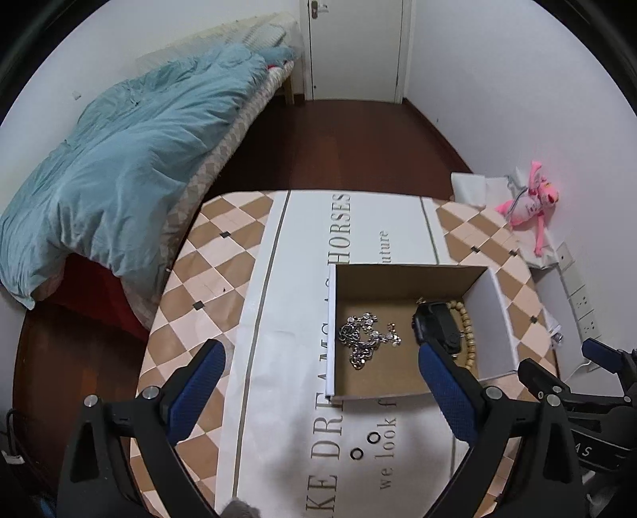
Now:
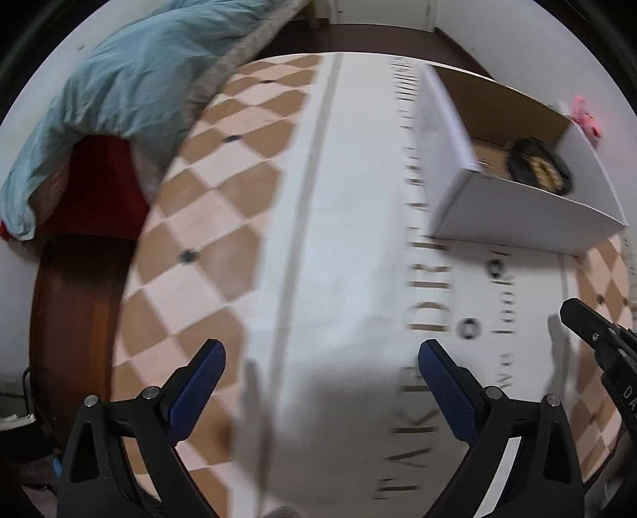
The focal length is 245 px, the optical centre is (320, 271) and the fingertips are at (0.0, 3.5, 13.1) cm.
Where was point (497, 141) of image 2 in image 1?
[411, 297]
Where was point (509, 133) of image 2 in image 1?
[421, 291]
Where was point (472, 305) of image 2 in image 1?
[360, 440]
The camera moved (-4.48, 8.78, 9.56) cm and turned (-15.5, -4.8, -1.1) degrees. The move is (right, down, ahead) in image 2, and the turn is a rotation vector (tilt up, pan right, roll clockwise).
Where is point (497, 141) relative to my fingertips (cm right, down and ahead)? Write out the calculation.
Same point in image 1: (411, 297)
Lens distortion: too large to triangulate
Estimated depth ~ 16.7 cm
Right of the camera ~ 17.4 cm
Down from the camera ~ -12.7 cm
Offset = (right, down, depth) - fingertips = (17.4, -12.7, 16.7) - (0.0, 3.5, 13.1) = (17.4, -16.2, 3.6) cm
Between the fingers? no
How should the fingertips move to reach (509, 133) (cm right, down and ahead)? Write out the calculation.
Same point in image 1: (421, 291)
Lens distortion: too large to triangulate
Estimated depth ~ 15.3 cm
Right of the camera ~ 18.2 cm
Down from the camera ~ -13.2 cm
Offset = (right, down, depth) - fingertips = (18.2, -13.2, 15.3) - (0.0, 3.5, 13.1) = (18.2, -16.7, 2.2) cm
Between the fingers? no
